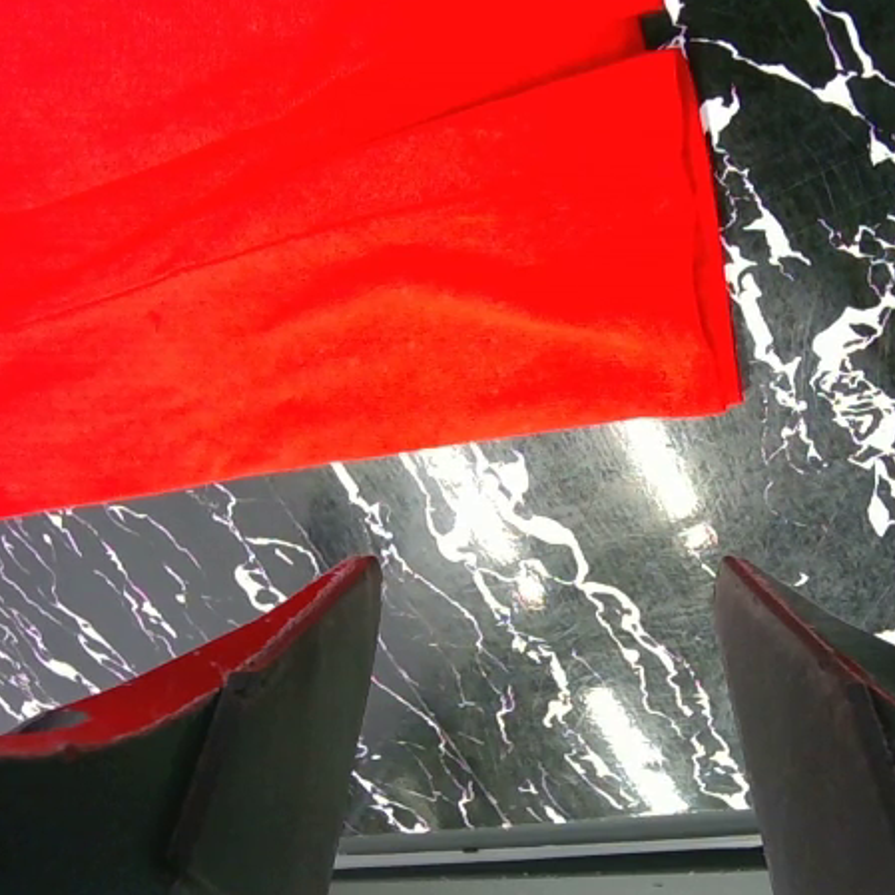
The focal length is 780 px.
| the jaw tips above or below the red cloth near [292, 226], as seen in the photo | below |
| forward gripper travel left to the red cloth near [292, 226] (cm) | 17 |
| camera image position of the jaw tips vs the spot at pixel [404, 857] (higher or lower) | higher |
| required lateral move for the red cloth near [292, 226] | left |
